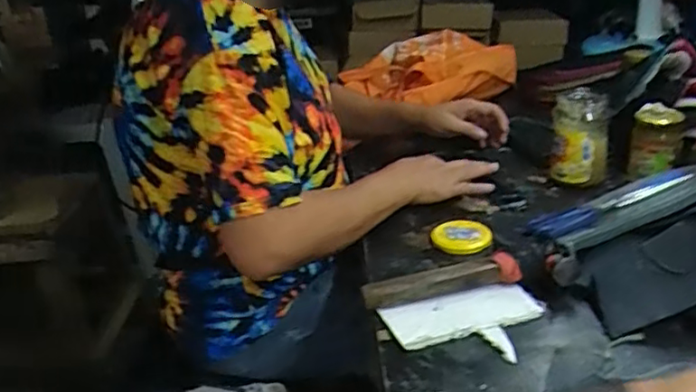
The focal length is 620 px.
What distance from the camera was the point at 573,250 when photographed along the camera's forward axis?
65.5cm

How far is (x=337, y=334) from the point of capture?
2.772 feet

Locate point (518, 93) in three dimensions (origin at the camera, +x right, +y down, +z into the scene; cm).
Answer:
(33.3, -20.1, 122.0)

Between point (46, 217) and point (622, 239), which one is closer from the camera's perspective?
point (622, 239)

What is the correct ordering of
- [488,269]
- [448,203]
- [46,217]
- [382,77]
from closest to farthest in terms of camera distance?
1. [488,269]
2. [448,203]
3. [382,77]
4. [46,217]

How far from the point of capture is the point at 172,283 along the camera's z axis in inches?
34.62

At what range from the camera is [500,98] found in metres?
1.230

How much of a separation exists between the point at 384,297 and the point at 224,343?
0.303 m

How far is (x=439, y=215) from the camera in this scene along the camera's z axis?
839mm

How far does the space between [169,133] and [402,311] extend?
0.376 metres

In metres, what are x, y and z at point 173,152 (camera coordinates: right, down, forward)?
(-0.225, -0.056, 0.801)

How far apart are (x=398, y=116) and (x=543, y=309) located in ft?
1.497

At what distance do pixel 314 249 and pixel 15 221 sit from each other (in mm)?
1078

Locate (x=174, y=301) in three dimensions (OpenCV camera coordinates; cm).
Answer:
(-24.9, 15.1, 89.3)

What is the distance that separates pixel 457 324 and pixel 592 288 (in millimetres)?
143

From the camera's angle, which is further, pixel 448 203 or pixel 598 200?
pixel 448 203

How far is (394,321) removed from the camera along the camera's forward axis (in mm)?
636

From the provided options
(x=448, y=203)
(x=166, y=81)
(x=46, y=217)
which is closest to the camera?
(x=166, y=81)

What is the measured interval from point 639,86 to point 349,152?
0.458 m

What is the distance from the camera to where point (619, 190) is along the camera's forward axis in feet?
2.328

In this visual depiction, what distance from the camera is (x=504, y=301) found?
0.637m

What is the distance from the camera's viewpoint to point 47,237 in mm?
1469

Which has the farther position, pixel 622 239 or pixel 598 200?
pixel 598 200
